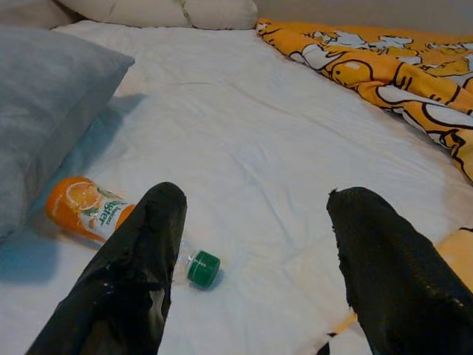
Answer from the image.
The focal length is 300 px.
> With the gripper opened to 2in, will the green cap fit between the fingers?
Yes
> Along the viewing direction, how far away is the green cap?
11.4in
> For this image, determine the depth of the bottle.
12.0in
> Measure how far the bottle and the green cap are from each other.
4.7in
